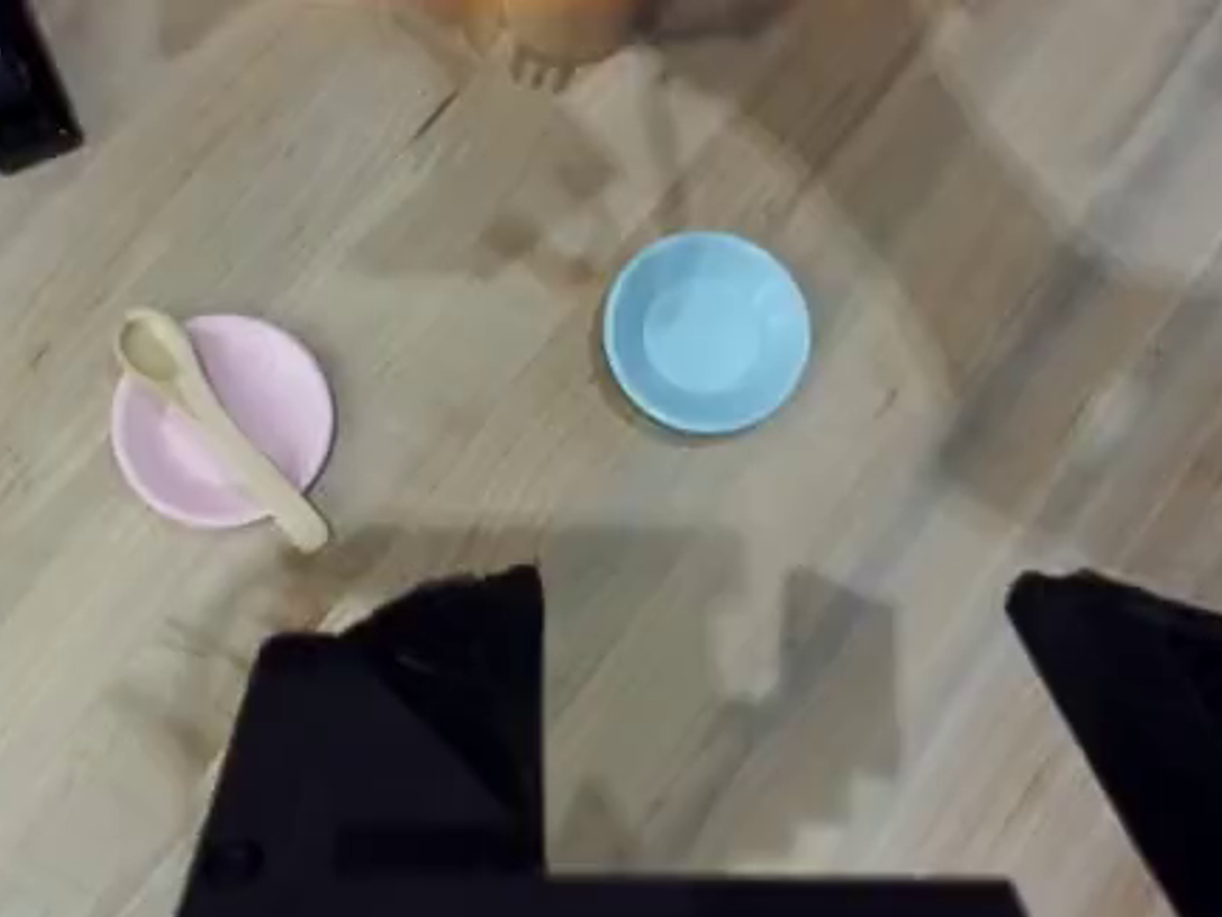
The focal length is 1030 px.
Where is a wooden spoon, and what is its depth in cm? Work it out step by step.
Location: (153, 351)
Opposite edges: (127, 323), (329, 528)
Apparent size = √((329 - 127)² + (528 - 323)²) = 288 px
Physical size ≈ 10.6 cm
Distance from the camera = focal length × physical size / apparent size = 1030 × 10.6 / 288 = 37.9 cm
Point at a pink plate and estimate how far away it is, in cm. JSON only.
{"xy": [266, 379], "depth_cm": 38.2}
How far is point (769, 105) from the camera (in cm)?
41.6
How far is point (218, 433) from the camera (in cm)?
37.3
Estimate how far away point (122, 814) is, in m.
0.367
